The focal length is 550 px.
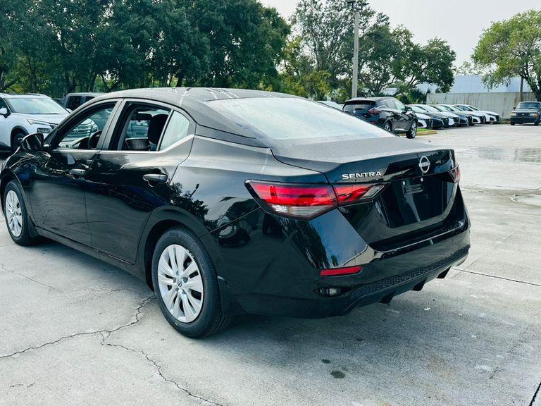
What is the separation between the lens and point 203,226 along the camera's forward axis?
327 cm

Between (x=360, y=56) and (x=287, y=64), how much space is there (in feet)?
29.1

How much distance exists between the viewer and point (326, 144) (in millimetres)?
3479

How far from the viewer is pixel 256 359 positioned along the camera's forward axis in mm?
3340

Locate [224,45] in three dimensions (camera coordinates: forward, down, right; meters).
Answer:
(32.99, -9.45, -2.78)

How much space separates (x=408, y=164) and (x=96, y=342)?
7.40 feet

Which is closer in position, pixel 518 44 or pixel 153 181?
pixel 153 181

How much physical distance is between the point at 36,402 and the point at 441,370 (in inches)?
88.8

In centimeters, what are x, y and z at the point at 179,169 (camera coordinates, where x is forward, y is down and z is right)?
(352, -22, -59)

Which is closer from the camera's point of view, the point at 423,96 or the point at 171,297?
the point at 171,297

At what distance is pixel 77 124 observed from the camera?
4.80 m

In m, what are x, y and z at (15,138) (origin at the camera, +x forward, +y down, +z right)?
(13.31, -1.60, -6.32)

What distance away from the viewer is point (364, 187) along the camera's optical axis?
3062 mm

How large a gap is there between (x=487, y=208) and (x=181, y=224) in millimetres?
5757

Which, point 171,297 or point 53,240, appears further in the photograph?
point 53,240

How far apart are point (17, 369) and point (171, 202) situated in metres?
1.33

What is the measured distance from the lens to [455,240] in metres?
3.67

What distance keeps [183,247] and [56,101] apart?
14.7m

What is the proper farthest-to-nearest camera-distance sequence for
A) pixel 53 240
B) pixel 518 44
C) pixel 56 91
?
pixel 518 44
pixel 56 91
pixel 53 240

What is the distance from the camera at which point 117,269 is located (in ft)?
16.3

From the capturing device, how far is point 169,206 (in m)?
3.49

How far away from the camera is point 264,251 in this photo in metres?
3.04

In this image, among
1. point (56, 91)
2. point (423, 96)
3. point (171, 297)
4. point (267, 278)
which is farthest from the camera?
point (423, 96)
